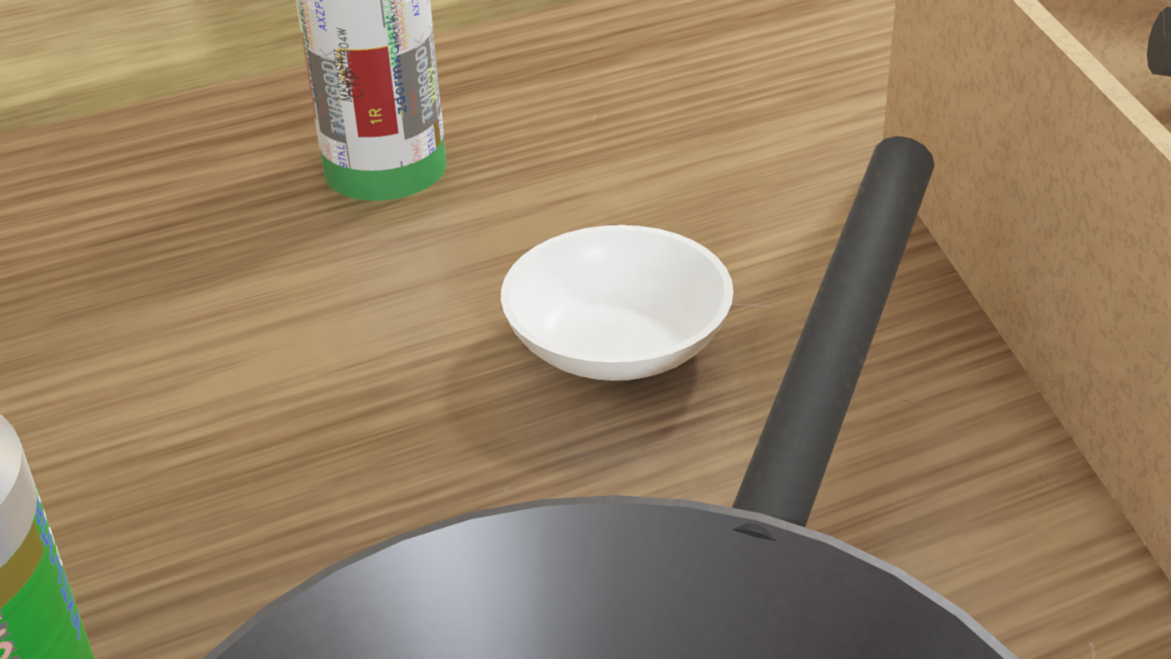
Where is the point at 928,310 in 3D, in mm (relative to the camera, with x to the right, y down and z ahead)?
(128, -7, 580)

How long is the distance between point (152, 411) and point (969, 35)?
320 millimetres

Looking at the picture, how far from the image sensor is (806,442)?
451mm

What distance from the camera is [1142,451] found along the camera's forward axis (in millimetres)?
474

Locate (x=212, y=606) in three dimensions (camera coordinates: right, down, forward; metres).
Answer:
(-0.114, 0.085, 0.475)

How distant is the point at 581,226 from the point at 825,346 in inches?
7.19

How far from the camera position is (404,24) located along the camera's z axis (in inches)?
24.13

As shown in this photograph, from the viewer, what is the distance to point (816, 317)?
0.48 m

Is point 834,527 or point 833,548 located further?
point 834,527

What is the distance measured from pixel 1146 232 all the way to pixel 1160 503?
8.3 cm

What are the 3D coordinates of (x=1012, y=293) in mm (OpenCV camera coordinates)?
(152, -13, 552)

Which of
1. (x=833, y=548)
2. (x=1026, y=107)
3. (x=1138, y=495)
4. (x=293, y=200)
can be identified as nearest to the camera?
(x=833, y=548)

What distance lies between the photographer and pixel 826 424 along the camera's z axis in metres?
0.46

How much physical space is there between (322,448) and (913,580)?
21.5 centimetres

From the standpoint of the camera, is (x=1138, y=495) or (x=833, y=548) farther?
(x=1138, y=495)

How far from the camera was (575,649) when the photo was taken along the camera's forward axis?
445mm

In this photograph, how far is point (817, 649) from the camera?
16.81 inches

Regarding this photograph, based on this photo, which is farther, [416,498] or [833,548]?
[416,498]

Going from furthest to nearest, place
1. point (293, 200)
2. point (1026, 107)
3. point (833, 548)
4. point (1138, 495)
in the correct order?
point (293, 200) → point (1026, 107) → point (1138, 495) → point (833, 548)

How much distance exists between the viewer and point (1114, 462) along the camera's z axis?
1.619 feet

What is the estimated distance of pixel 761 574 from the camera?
433 mm

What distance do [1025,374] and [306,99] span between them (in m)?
0.36

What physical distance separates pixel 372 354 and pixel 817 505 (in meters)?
0.17
